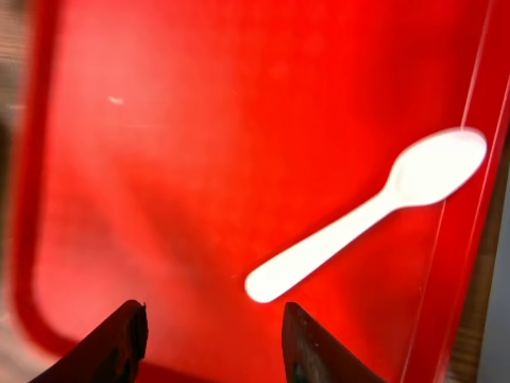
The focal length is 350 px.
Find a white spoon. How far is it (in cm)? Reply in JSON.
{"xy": [373, 217], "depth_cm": 20.5}
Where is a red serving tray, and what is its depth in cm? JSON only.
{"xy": [139, 160], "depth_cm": 24.6}
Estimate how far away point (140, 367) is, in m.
0.252
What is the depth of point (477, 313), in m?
0.198
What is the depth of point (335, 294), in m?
0.219
